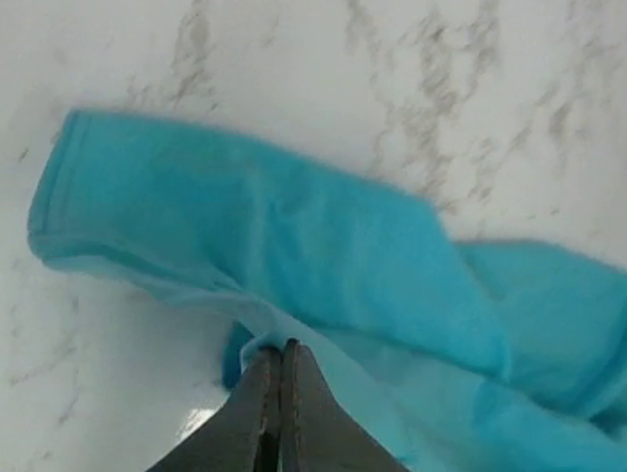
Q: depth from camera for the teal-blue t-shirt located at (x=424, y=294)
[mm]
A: 395 mm
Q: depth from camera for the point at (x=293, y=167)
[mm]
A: 378 mm
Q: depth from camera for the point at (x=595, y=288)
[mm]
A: 492 mm
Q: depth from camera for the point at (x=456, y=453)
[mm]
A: 406 mm
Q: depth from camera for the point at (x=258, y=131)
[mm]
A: 405 mm
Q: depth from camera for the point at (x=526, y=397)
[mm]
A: 433 mm
